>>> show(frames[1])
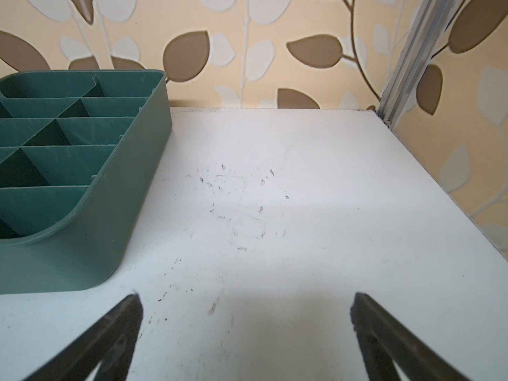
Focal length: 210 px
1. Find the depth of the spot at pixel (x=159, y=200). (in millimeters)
259
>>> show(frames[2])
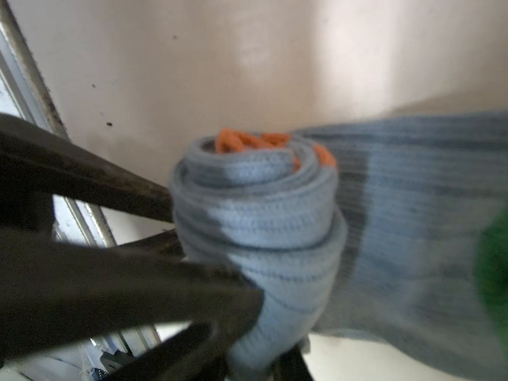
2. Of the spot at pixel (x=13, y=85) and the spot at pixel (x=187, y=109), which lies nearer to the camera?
spot at pixel (x=187, y=109)
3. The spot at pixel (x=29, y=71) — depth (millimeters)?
94
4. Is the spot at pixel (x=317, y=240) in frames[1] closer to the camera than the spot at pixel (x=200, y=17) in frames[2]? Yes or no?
No.
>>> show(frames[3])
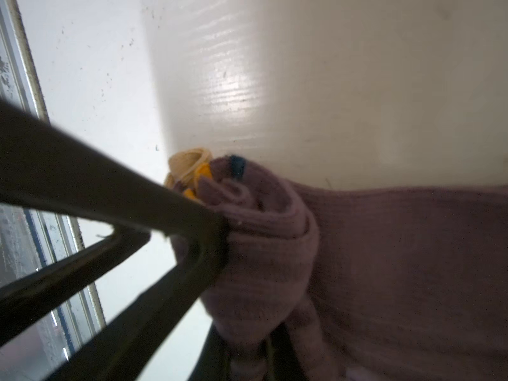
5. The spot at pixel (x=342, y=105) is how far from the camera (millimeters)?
78
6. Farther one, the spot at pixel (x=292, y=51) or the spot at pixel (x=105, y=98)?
spot at pixel (x=105, y=98)
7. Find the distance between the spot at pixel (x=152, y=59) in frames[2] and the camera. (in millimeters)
74
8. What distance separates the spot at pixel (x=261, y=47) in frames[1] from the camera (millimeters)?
402
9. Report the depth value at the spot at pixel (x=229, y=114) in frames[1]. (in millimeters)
419
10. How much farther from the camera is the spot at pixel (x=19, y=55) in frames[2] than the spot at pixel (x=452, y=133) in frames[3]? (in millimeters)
22
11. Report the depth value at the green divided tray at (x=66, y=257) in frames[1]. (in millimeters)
148
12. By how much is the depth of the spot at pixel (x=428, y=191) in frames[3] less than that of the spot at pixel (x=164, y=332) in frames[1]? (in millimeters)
90
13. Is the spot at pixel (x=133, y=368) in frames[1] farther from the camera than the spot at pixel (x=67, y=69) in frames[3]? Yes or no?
Yes.
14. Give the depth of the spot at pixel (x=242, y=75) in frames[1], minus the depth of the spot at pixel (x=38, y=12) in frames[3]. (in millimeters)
306
